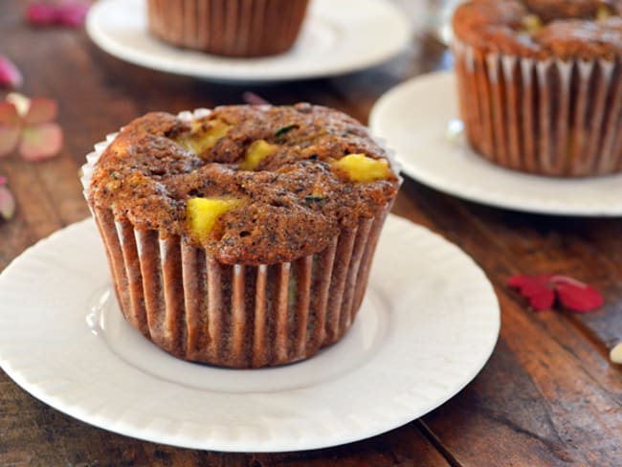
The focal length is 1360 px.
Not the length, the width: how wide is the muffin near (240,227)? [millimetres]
~63 millimetres
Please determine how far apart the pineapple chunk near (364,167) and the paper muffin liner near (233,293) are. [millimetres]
~42 millimetres
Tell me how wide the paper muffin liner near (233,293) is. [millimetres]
~57 millimetres
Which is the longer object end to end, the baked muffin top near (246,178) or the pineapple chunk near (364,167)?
The baked muffin top
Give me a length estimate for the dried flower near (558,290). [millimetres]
~25 millimetres
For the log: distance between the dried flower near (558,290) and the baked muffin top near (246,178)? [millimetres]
~99 millimetres
